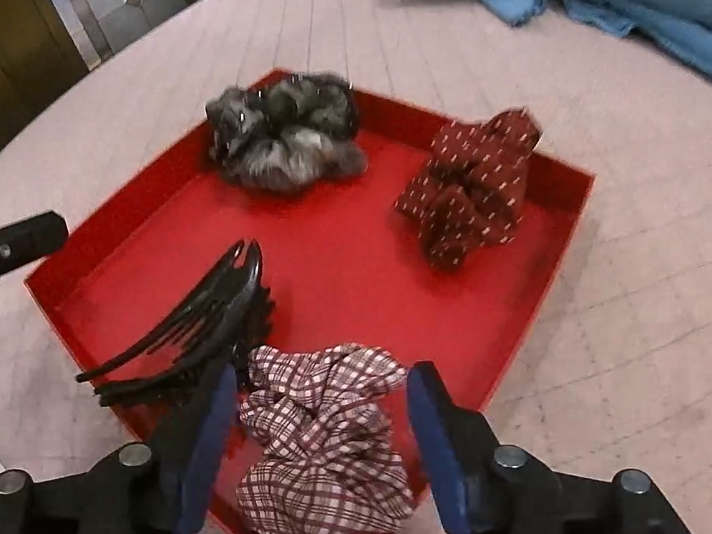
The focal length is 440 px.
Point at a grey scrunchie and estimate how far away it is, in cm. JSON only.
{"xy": [284, 134], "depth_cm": 25.1}
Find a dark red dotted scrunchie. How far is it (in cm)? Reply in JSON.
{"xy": [470, 190], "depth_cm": 18.0}
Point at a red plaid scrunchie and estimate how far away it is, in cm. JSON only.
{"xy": [320, 442], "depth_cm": 14.1}
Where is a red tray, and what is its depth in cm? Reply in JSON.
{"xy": [154, 219], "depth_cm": 27.7}
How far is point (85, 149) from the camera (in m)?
0.380
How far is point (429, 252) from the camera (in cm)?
20.7
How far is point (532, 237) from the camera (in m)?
0.222
